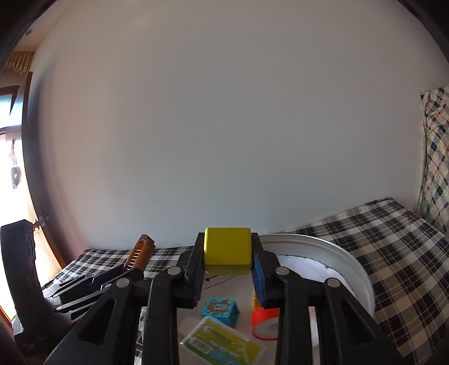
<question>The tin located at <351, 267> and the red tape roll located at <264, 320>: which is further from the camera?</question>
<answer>tin</answer>
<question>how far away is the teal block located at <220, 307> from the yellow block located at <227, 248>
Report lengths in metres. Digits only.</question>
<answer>0.140</answer>
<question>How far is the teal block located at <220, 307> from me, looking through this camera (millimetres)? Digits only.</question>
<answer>182</answer>
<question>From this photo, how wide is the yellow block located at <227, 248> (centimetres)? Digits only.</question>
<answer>2.8</answer>
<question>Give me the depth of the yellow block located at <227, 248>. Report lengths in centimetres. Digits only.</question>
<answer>9.8</answer>
